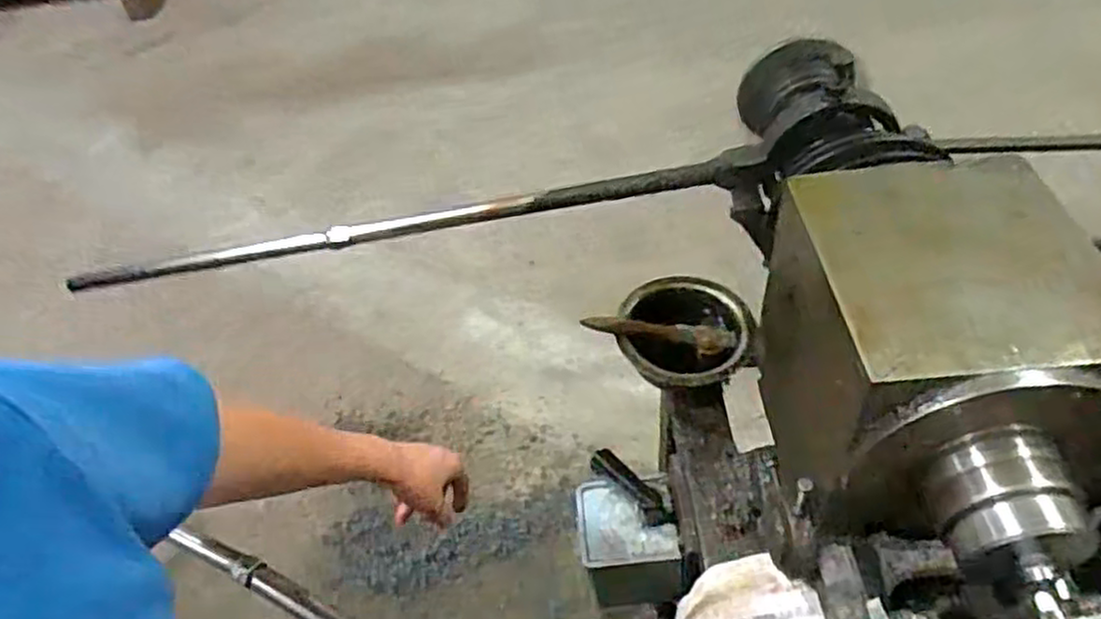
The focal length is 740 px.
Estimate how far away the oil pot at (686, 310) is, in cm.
74.4
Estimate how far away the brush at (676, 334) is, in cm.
73.6
